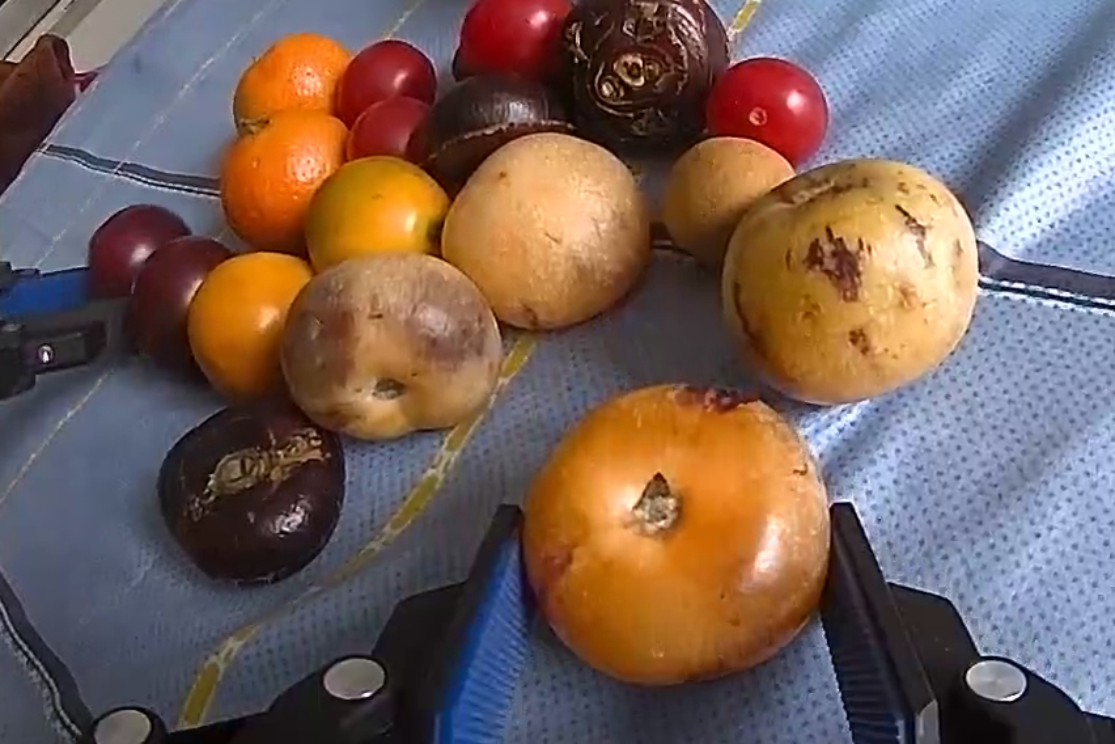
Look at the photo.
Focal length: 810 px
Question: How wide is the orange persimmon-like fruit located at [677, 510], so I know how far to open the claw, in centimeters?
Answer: 4.1

